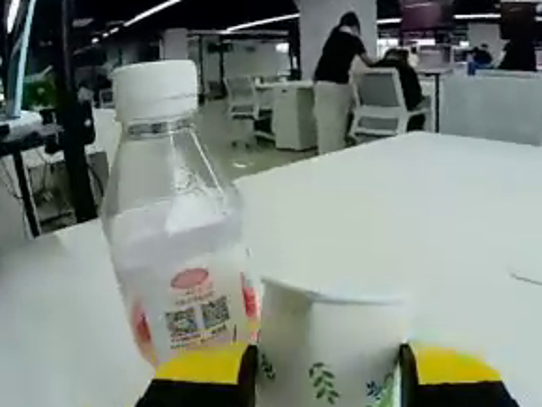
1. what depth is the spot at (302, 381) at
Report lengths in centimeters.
10.3 cm
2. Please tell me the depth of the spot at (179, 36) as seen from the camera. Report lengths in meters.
4.877 m
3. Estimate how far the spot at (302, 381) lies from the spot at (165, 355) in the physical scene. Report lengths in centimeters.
6.3 cm
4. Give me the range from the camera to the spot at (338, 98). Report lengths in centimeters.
330.3 cm
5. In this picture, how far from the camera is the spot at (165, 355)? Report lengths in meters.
0.141 m
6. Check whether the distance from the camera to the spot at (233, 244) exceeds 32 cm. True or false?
False
